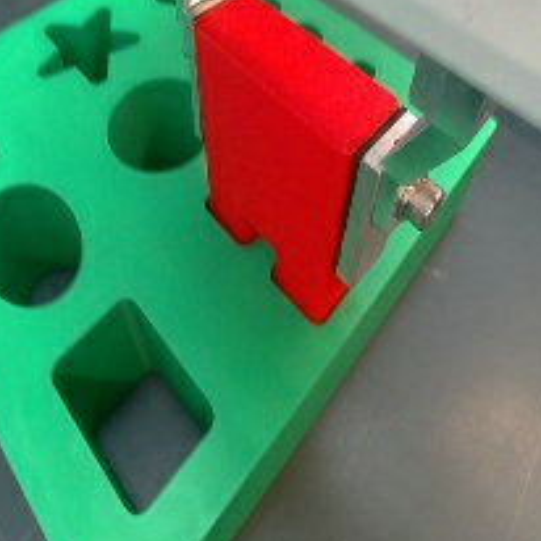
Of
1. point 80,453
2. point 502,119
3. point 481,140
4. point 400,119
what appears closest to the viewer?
point 400,119

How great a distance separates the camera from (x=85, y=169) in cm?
18.3

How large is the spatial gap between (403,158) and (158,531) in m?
0.105

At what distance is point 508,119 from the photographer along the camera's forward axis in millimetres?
284

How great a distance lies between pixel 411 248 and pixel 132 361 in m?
0.126

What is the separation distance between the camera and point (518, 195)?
0.253m

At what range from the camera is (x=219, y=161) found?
5.95 inches

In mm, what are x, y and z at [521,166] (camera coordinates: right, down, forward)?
(159, -49, 264)

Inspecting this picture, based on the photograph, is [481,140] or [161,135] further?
[161,135]

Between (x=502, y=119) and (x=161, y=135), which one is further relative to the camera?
(x=502, y=119)

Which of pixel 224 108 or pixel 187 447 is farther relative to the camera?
pixel 187 447

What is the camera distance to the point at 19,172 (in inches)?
7.13

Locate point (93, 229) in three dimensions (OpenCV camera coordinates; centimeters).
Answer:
(-7.4, -1.3, 16.8)

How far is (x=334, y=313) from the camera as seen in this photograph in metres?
0.156

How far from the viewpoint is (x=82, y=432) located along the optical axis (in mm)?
144

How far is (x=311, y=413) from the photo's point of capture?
0.168m

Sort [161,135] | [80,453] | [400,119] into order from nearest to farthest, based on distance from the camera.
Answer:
[400,119] → [80,453] → [161,135]

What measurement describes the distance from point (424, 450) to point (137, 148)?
0.611 ft

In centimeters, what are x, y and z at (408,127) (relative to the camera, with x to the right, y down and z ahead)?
(3.6, -2.8, 10.8)

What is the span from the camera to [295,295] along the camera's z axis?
15.5 cm

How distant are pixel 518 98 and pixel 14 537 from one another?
20.0cm

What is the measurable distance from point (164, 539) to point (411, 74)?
0.200 meters

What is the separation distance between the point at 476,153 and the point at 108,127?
17.6 centimetres
